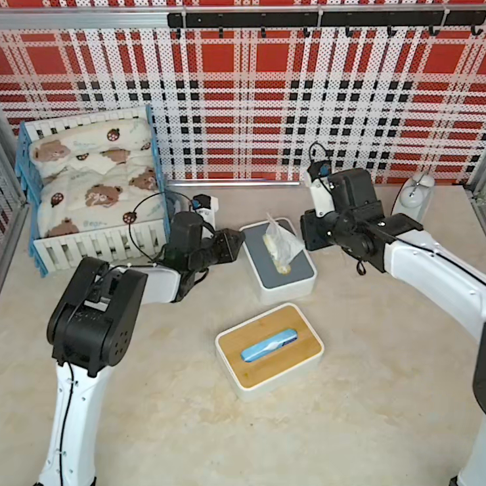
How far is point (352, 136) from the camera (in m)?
1.189
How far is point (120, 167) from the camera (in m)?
1.158
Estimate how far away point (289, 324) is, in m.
0.926
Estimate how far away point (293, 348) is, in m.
0.898
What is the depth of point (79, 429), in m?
0.624
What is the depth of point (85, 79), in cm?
105.7
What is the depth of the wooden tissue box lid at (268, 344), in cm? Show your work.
Edge pixels: (226, 364), (309, 324)
Physical size ≈ 17.6 cm
Size in pixels = √((309 - 226)² + (364 - 324)²) = 92 px
Focal length ≈ 480 px
Distance from the camera = focal length × physical size / size in pixels = 480 × 17.6 / 92 = 91.8 cm
